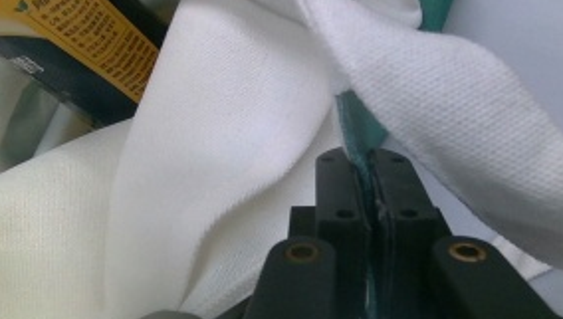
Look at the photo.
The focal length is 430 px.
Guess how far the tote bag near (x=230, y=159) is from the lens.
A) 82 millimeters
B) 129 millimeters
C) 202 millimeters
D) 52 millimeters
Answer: B
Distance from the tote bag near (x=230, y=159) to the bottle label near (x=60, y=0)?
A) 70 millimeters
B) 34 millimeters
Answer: A
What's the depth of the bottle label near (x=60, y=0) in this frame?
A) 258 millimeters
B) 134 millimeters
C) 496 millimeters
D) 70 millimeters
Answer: B
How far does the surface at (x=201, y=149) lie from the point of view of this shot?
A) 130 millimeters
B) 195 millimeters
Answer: A
